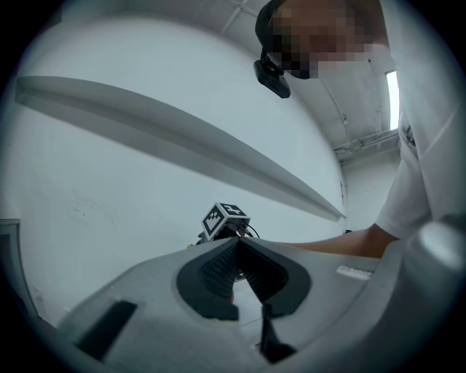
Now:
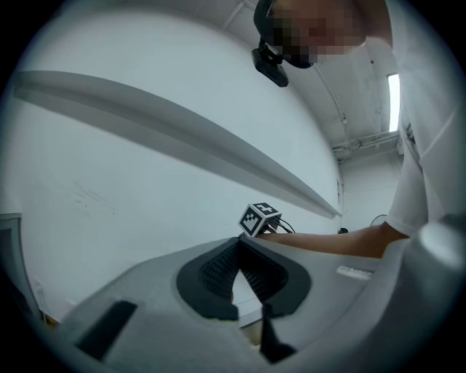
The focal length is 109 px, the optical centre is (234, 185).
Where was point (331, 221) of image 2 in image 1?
[336, 223]
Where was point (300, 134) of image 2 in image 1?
[302, 137]
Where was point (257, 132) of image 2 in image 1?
[260, 136]
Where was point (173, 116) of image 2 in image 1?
[173, 121]
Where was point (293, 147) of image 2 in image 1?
[295, 150]
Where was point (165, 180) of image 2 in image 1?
[166, 188]
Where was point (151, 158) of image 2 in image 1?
[151, 165]
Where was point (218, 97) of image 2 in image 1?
[218, 102]
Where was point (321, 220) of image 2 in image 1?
[326, 223]
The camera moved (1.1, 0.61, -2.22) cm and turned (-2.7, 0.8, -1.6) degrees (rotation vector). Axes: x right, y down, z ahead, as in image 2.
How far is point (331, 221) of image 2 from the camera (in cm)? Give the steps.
In image 1: (336, 223)
Lens distortion: too large to triangulate
Depth ≈ 171.7 cm
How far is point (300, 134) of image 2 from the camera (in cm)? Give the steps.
In image 1: (302, 137)
Lens distortion: too large to triangulate
Depth ≈ 89.4 cm
